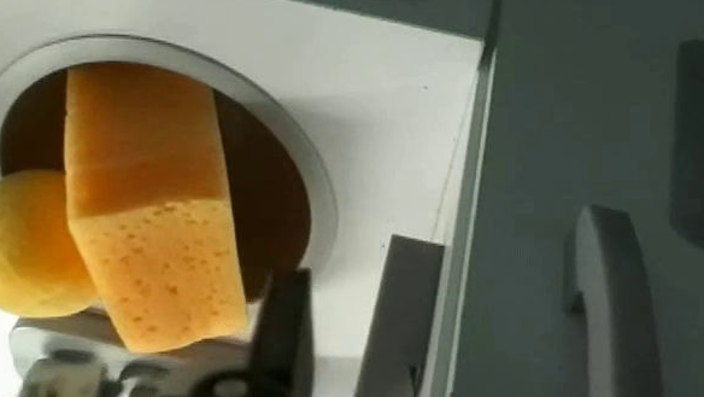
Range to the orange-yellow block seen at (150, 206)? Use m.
0.32 m
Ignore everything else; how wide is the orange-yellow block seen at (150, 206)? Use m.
0.06 m
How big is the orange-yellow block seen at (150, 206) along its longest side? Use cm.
12 cm
